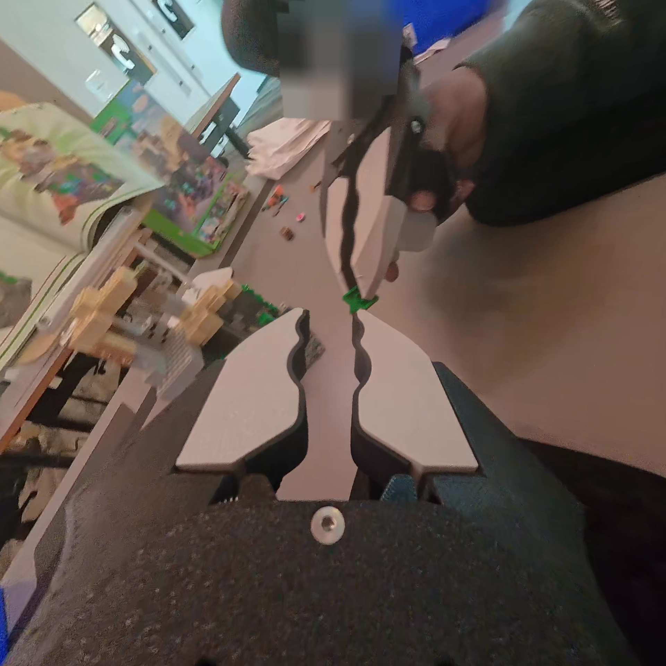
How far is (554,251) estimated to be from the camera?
0.208m

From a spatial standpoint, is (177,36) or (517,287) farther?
(177,36)

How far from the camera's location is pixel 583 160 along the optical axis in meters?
0.207

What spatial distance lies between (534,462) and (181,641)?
7.3 cm

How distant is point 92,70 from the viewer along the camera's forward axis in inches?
139.08

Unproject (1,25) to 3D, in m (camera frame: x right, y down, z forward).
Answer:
(-3.534, -3.282, 2.983)

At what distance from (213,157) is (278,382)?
2.324 feet

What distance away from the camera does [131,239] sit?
17.98 inches

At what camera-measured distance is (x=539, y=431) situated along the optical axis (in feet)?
0.544

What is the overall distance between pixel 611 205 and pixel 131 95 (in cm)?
72.6

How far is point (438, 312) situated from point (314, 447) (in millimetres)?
161

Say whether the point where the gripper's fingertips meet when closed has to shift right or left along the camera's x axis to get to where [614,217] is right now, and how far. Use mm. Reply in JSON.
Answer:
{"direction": "right", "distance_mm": 199}

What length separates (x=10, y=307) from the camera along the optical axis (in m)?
0.354

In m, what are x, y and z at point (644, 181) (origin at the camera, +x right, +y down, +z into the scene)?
(0.218, -0.106, 0.195)

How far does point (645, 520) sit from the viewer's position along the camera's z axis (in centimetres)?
11.7

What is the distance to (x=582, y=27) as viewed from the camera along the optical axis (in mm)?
172

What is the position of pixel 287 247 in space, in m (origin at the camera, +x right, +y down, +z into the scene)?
(-0.073, -0.136, 0.446)

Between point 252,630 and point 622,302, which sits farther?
point 622,302

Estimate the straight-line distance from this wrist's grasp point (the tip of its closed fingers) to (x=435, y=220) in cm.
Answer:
10.0

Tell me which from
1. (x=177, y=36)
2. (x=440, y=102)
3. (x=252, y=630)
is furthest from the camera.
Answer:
(x=177, y=36)

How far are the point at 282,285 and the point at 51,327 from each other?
30.9cm

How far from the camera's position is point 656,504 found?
118mm

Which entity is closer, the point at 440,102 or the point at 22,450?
the point at 440,102

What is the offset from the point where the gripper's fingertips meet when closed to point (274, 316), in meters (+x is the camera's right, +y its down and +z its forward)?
(-0.070, -0.010, 0.200)

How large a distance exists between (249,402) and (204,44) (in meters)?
6.612

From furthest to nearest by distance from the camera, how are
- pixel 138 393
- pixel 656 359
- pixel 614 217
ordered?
pixel 138 393 > pixel 614 217 > pixel 656 359

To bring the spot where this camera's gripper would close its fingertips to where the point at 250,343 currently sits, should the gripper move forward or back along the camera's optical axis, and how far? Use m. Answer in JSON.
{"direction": "back", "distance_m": 0.042}
